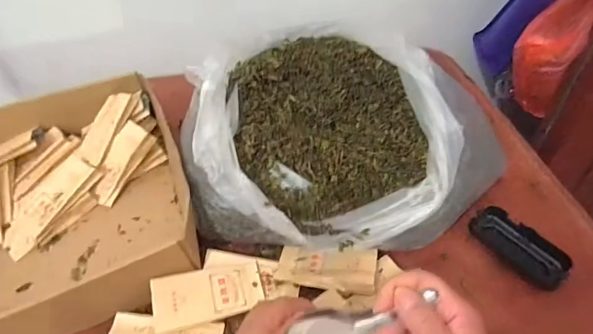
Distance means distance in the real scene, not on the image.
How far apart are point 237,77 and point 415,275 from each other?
310mm

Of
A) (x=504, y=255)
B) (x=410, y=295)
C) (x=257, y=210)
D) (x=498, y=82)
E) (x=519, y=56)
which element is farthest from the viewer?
(x=498, y=82)

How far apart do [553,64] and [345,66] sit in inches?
13.40

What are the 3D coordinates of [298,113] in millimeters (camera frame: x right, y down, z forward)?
(4, -70, 532)

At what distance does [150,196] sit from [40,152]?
0.613ft

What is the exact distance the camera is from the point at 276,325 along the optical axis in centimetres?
32.7

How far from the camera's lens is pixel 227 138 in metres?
0.428

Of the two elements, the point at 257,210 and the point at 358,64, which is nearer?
the point at 257,210

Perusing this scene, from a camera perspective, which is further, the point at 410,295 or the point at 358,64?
the point at 358,64

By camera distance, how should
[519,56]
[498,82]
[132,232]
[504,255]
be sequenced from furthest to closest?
[498,82] → [519,56] → [132,232] → [504,255]

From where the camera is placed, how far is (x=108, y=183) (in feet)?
1.792

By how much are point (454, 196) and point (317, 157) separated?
0.534 ft

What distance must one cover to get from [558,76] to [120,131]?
661 millimetres

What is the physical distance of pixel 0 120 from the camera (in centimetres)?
57.6

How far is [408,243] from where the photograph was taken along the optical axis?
430 mm

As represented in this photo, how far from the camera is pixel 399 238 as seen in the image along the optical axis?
418 mm

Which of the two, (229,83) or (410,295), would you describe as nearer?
(410,295)

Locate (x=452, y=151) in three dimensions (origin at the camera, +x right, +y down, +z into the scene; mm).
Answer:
(165, -16, 417)

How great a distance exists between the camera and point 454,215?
1.466 feet

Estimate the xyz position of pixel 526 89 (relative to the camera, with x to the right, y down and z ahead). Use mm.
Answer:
(387, -131, 661)

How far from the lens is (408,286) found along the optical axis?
11.86 inches

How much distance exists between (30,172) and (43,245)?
4.65 inches

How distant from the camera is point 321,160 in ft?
1.609
